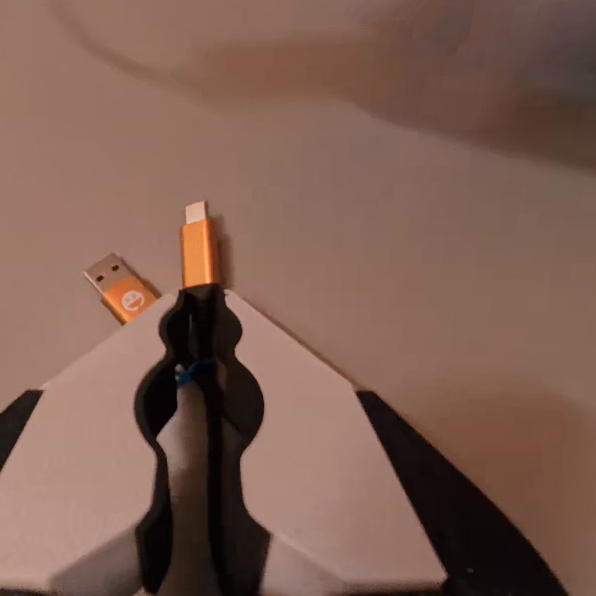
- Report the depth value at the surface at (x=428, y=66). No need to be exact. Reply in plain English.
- It's 18 centimetres away.
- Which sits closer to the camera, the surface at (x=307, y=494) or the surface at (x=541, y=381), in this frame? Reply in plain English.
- That would be the surface at (x=307, y=494).
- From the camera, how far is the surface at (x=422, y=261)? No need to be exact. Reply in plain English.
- Roughly 17 centimetres.
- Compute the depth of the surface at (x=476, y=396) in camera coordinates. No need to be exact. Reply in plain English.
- Its depth is about 16 centimetres.
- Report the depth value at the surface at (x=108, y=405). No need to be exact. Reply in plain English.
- It's 9 centimetres away.
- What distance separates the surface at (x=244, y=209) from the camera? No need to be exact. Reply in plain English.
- Estimated at 17 centimetres.
